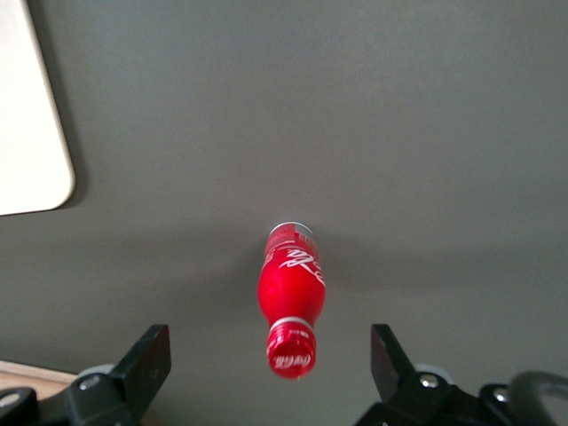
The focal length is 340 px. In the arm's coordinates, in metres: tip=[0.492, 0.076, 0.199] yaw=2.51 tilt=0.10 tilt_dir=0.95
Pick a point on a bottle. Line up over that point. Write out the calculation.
Bottle: pixel (290, 288)
Going straight down, the gripper lands at: (274, 259)
Gap right in the picture ≈ 0.011 m
Gap up in the picture ≈ -0.007 m
Picture right, in the arm's axes = (cos(yaw), sin(yaw)) = (cos(2.51), sin(2.51)) = (-0.807, 0.590)
Picture up, in the arm's axes = (-sin(yaw), cos(yaw)) = (-0.590, -0.807)
Move = gap right * picture right + gap up * picture up = 0.011 * (-0.807, 0.590) + (-0.007) * (-0.590, -0.807) = (-0.005, 0.012) m
Goal = tip + move = (0.492, 0.076) + (-0.005, 0.012) = (0.487, 0.088) m
Distance to move = sqrt((-0.005)^2 + 0.012^2) = 0.013 m
Already lined up (within 0.02 m)? 0.013 < 0.02, so yes
